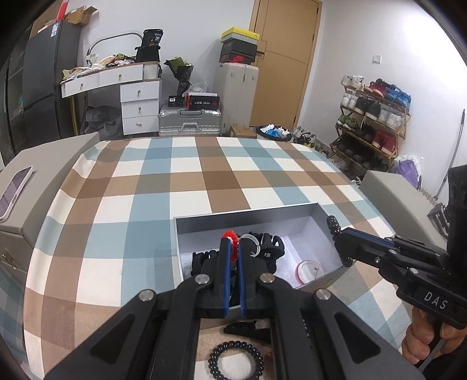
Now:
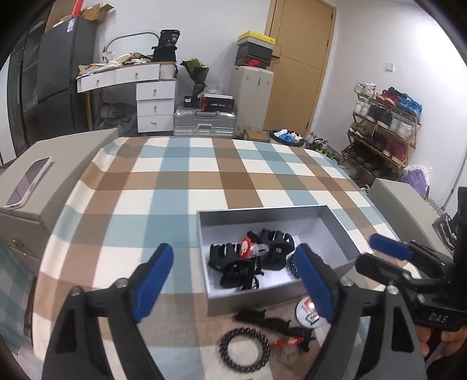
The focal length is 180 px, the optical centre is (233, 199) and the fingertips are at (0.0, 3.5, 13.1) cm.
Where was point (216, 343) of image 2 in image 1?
[205, 358]
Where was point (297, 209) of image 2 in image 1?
[286, 209]
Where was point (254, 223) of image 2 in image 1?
[240, 226]
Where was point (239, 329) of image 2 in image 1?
[228, 343]
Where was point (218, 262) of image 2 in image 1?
[200, 271]
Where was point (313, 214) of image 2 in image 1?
[303, 212]
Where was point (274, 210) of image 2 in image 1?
[261, 211]
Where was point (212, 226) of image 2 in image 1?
[192, 232]
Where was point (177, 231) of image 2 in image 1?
[159, 238]
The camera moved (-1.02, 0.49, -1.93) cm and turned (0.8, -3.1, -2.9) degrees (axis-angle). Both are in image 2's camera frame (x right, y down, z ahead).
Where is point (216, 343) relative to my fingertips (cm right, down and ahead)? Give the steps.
Same point in image 1: (205, 358)
Lens distortion: too large to triangulate
Depth by eye: about 13.7 cm
Right of the camera: about -1.7 cm
Down from the camera: about 14.3 cm
From the fingertips = (right, down, depth) - fingertips = (-1.7, 14.3, 13.7) - (0.0, 3.5, 13.1) = (-1.7, 10.8, 0.6) cm
Would the fingertips close on that exact spot? no
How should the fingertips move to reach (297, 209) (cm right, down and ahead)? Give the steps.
Same point in image 1: (286, 209)
Lens distortion: small
With the camera's turn undone = (286, 209) rotated by (-0.8, 3.1, 2.9) degrees = (296, 215)
Parallax in y = 215 - 209 = 6 px, too small to triangulate
Depth by eye: about 22.6 cm
Right of the camera: about 8.4 cm
Down from the camera: about 1.3 cm
From the fingertips = (right, down, depth) - fingertips = (8.4, 1.3, 22.6) - (0.0, 3.5, 13.1) = (8.4, -2.2, 9.5) cm
Would the fingertips close on that exact spot? no
